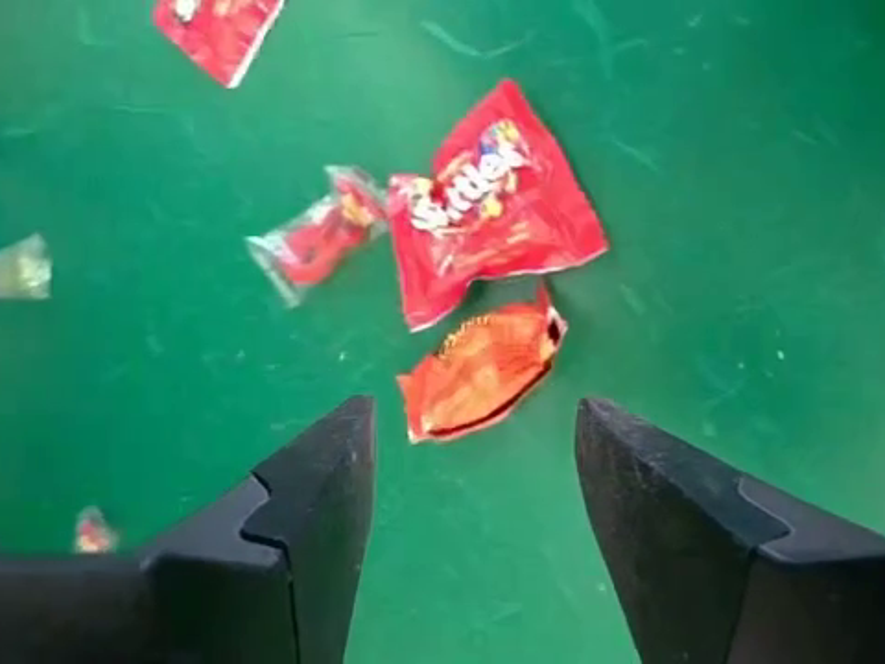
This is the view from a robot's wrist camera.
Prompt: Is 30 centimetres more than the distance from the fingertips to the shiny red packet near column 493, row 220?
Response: yes

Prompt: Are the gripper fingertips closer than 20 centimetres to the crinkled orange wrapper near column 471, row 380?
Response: yes

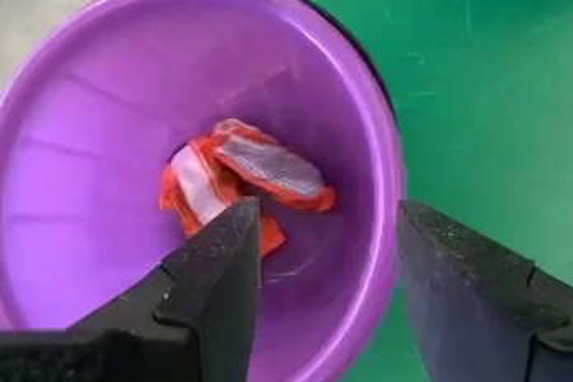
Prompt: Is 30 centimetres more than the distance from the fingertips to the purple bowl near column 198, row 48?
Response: yes

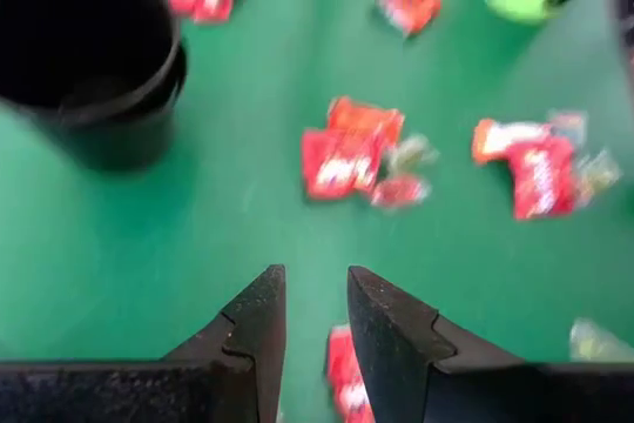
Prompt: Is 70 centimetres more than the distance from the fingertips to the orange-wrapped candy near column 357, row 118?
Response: yes

